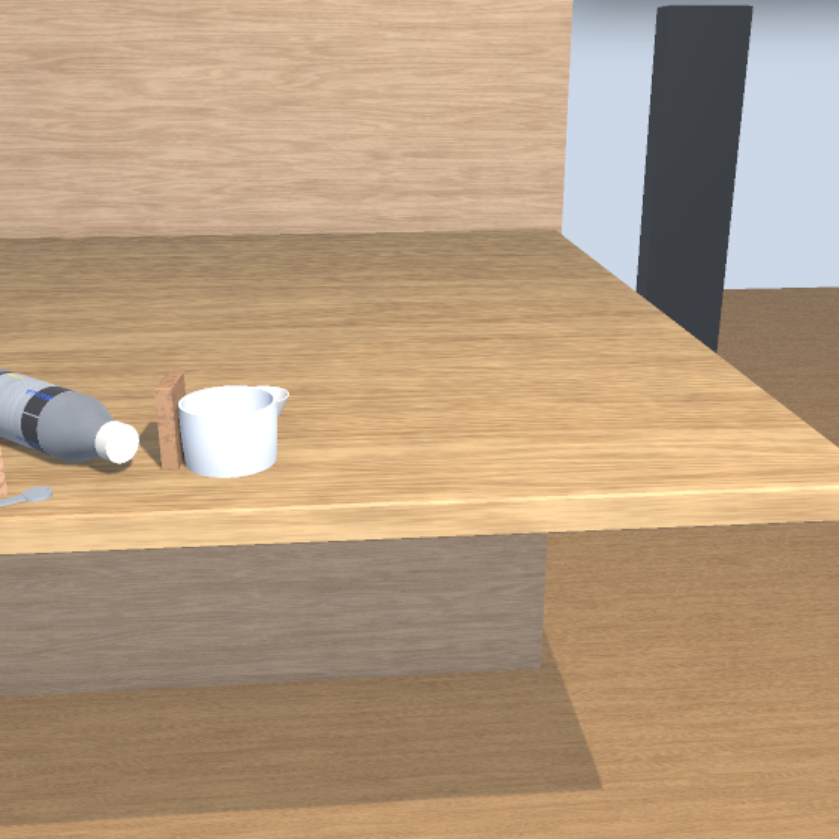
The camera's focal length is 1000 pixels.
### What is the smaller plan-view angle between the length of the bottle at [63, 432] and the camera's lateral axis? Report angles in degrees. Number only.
37

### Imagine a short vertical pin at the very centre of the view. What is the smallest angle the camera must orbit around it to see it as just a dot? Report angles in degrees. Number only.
70

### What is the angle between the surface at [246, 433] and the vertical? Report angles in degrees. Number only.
1

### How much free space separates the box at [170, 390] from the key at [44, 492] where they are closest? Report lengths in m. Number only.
0.08

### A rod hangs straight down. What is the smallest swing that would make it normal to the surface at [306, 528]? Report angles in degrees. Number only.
90

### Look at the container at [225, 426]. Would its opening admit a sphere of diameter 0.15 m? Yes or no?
no

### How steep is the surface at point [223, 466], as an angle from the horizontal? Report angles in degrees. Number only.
85

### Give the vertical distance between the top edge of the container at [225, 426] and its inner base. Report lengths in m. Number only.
0.05

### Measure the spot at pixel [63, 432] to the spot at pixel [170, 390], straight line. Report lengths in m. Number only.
0.09

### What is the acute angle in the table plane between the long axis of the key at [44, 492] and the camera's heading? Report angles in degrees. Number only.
54

